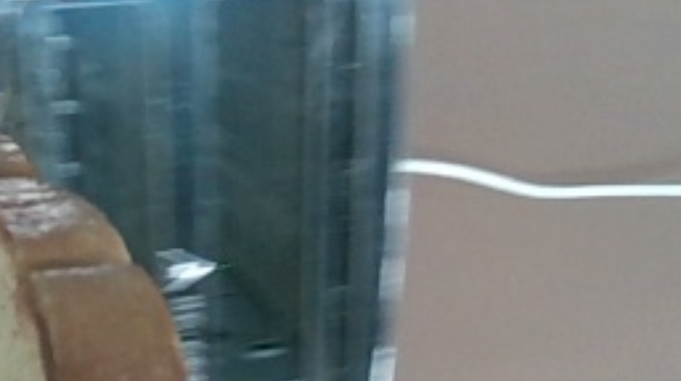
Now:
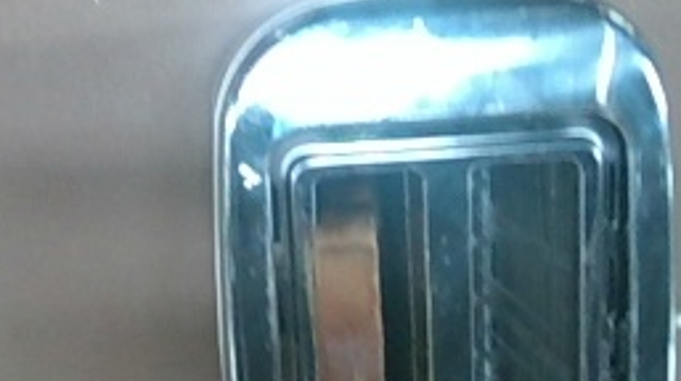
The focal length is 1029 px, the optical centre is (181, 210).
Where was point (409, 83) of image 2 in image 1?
out of view
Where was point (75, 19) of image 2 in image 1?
out of view
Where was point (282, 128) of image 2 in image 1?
out of view
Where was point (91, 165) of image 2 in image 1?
out of view
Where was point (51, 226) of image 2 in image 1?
out of view
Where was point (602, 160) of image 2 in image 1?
out of view
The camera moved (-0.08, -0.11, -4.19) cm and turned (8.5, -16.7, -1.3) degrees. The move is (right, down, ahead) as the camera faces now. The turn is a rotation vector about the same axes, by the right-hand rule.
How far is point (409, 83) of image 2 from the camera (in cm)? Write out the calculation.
In image 1: out of view, so can't triangulate
Depth by eye ≈ 33.4 cm
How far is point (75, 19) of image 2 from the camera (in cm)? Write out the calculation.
In image 1: out of view, so can't triangulate
Depth by eye ≈ 51.4 cm
